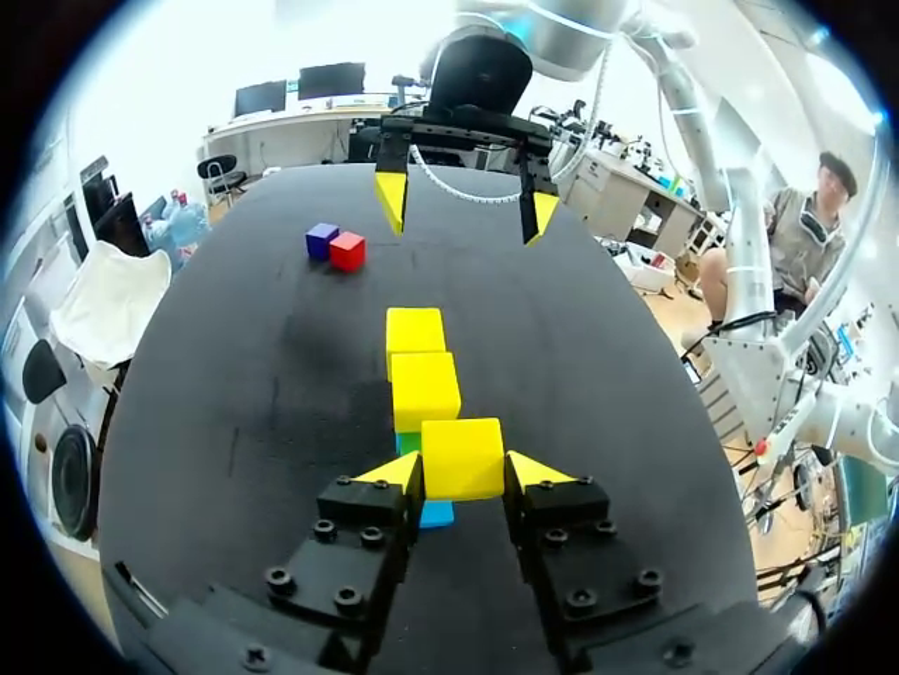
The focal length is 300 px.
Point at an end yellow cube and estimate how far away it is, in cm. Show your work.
Position in the image: (413, 326)
Edge pixels: (386, 344), (444, 344)
Apparent span = 444 - 386 = 58 px
Actual span ~ 3.0 cm
Distance = focal length * actual span / apparent span = 300 * 3.0 / 58 = 15.5 cm
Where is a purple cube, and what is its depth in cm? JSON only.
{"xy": [319, 238], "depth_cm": 29.6}
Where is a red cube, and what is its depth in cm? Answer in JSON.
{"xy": [347, 249], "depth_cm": 28.9}
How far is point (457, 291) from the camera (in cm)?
31.9
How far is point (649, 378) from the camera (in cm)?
29.2
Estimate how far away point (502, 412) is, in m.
0.235
